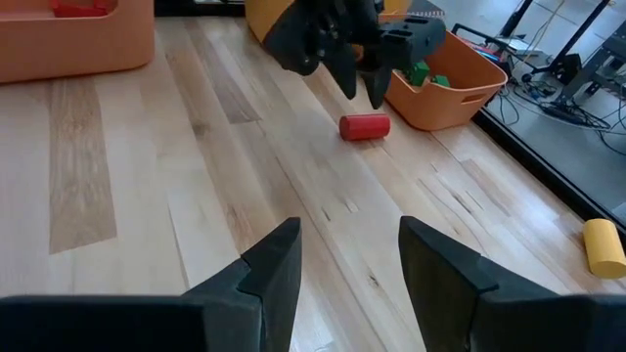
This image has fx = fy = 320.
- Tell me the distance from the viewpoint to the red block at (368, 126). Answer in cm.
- 39.2 centimeters
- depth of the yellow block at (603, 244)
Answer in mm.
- 335 millimeters
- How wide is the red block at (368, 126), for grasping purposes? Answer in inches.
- 1.2 inches
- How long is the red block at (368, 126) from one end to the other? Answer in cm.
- 6.4 centimeters
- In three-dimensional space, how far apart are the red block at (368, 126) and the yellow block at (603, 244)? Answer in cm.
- 28.4 centimeters
